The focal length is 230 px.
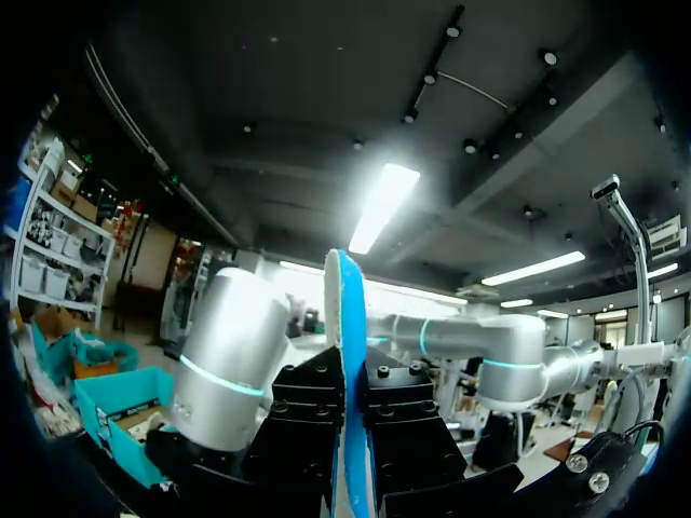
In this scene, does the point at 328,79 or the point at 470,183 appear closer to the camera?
the point at 328,79

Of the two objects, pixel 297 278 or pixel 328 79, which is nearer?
pixel 328 79

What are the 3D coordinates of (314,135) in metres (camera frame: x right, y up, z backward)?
(-0.381, 1.347, -2.084)

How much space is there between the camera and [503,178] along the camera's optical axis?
1538 mm

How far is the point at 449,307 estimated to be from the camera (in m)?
4.580

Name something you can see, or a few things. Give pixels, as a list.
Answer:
- insole [348, 324]

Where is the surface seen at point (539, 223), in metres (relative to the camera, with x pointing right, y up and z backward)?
(2.553, 0.558, -2.291)

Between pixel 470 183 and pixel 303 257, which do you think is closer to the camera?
pixel 470 183

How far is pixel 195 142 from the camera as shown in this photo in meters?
2.028

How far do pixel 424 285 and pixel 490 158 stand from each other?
312.9 centimetres

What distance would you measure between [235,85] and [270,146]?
0.913 m

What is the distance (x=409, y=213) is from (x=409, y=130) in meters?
1.358

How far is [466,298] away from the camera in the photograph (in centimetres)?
456.2

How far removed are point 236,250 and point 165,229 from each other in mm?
1668

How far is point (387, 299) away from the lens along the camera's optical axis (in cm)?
453.5

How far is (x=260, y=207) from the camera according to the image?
3607 millimetres

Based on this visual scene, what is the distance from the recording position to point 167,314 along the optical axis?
3.153 metres

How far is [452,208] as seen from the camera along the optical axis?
2271mm
